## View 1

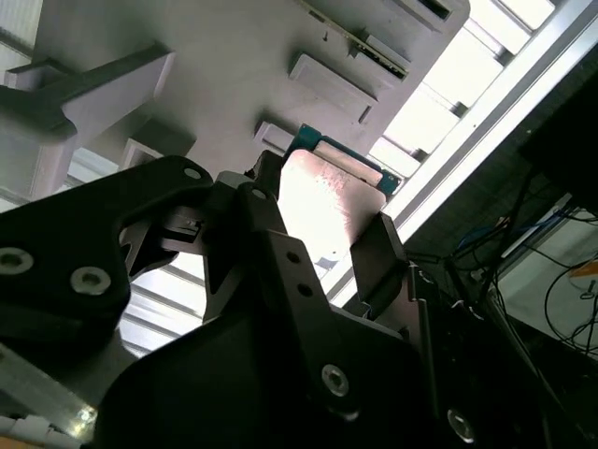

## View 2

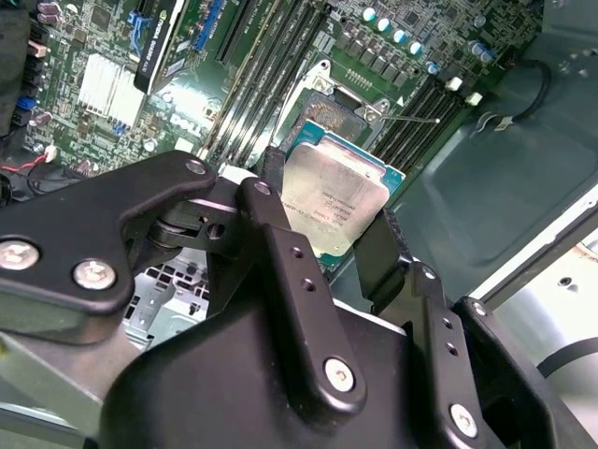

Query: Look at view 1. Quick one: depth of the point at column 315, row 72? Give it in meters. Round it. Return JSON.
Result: {"result_m": 0.22}
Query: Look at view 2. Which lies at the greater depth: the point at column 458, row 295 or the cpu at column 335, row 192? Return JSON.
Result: {"result": "point at column 458, row 295"}
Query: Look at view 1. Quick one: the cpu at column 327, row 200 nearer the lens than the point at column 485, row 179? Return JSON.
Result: {"result": true}
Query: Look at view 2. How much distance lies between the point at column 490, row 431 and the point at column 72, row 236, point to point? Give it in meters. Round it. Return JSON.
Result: {"result_m": 0.09}
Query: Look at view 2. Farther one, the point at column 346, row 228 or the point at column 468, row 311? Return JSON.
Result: {"result": "point at column 346, row 228"}
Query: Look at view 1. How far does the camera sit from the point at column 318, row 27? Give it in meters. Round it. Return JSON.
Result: {"result_m": 0.22}
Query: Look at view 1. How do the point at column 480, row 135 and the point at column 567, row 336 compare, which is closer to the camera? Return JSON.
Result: {"result": "point at column 480, row 135"}
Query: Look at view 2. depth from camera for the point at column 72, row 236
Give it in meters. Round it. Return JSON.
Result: {"result_m": 0.07}
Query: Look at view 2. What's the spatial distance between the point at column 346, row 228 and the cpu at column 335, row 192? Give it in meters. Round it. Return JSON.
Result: {"result_m": 0.02}
